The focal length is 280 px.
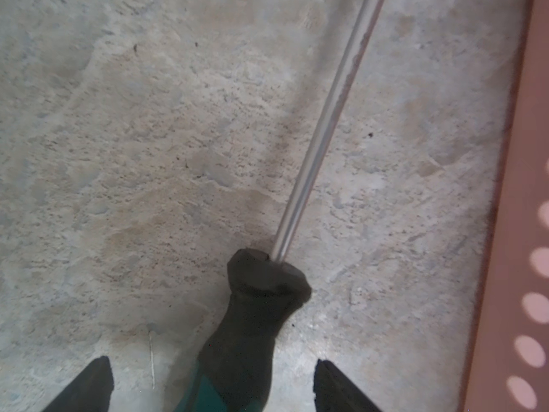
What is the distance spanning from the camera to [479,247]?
133 mm

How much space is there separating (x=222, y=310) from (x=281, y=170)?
57 millimetres

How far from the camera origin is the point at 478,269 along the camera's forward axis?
0.135 metres

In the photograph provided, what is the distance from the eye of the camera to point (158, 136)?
95 millimetres

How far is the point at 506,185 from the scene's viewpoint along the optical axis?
5.04 inches

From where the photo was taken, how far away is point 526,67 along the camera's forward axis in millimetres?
122

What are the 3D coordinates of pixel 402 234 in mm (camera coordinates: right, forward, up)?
(49, 124, -10)

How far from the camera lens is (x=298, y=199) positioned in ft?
0.336

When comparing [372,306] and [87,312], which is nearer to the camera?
[87,312]

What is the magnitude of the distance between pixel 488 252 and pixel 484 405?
0.058 meters

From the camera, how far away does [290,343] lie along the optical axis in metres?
0.122

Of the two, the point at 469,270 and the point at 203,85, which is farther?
the point at 469,270

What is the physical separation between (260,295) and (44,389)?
95 mm

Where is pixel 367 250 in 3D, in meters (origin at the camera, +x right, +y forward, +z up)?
(0.035, 0.122, -0.016)

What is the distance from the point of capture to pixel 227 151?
10.2 centimetres

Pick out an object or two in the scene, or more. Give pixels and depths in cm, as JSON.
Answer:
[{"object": "screwdriver", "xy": [242, 335], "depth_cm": 9.5}]

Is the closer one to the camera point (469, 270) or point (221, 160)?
point (221, 160)
